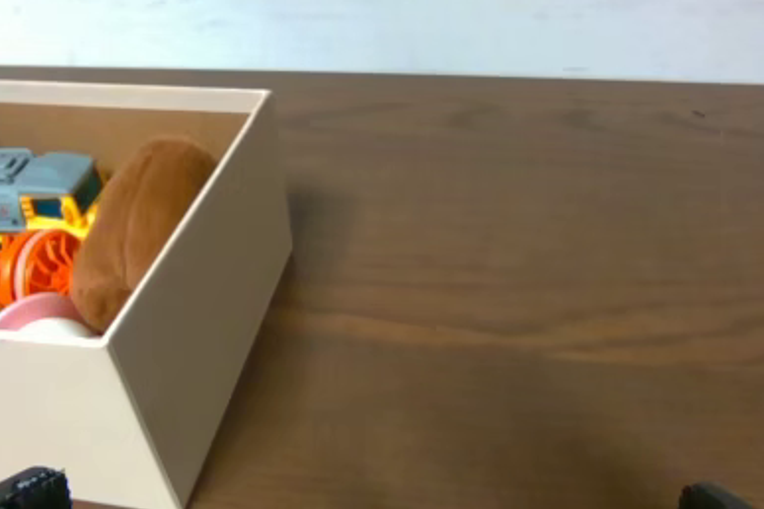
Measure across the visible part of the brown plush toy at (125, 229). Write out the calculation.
Actual size ≈ 9.5 cm
Edges: (75, 305), (185, 139)
Size in pixels = √((185 − 75)² + (305 − 139)²) = 199 px
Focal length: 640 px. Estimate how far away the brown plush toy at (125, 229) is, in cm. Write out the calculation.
Depth = focal length × actual size / size in pixels = 640 × 9.5 / 199 = 30.6 cm
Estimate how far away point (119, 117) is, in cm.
35.8
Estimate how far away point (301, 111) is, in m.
0.552
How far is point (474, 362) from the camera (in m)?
0.328
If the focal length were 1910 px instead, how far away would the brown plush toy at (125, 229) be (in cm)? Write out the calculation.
Depth = focal length × actual size / size in pixels = 1910 × 9.5 / 199 = 91.2 cm
